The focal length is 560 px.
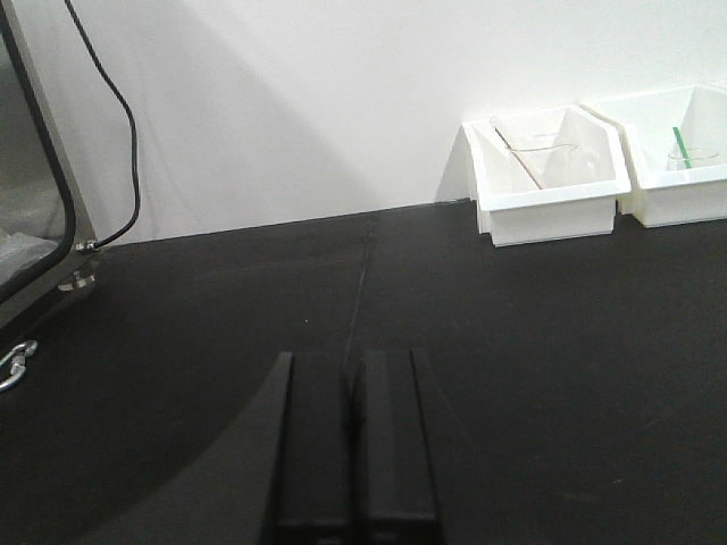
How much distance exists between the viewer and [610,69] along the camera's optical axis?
30.14 inches

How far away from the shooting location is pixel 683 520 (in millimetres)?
285

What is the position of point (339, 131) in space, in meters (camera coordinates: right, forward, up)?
(-0.015, 0.835, 0.173)

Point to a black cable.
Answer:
(134, 148)

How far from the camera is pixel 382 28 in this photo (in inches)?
30.67

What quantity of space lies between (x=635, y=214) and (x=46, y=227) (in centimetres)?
73.0

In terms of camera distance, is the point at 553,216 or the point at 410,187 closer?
the point at 553,216

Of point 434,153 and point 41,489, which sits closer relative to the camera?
point 41,489

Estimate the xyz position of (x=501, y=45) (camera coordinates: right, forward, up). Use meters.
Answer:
(0.207, 0.769, 0.274)

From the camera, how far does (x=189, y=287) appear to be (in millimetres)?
711

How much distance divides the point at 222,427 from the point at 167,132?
565 mm

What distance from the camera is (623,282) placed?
0.52 metres

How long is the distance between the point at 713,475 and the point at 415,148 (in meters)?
0.60

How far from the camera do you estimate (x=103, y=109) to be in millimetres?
860

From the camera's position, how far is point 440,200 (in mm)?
853

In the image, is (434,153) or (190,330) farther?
(434,153)

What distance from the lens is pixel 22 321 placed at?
67.3cm

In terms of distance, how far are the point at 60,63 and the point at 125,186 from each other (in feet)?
0.66
